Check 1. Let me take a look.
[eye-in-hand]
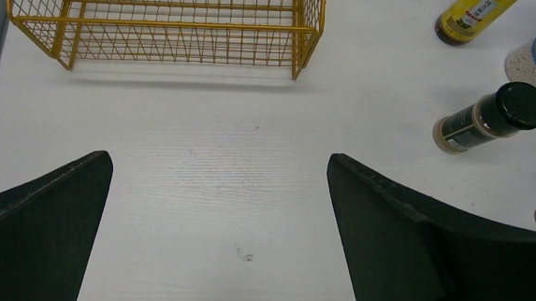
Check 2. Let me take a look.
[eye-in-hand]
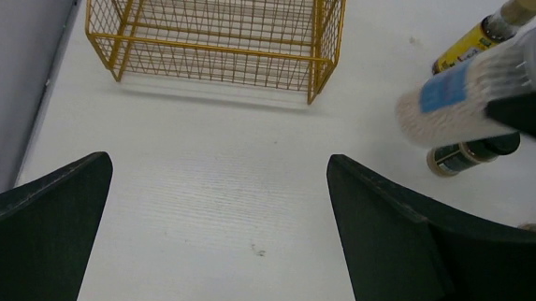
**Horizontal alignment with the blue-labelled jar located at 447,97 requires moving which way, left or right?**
Hmm, right.

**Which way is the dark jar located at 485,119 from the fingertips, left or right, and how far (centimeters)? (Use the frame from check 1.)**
I'd say 22 cm right.

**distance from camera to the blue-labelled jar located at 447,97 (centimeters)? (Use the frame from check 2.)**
Its depth is about 27 cm.

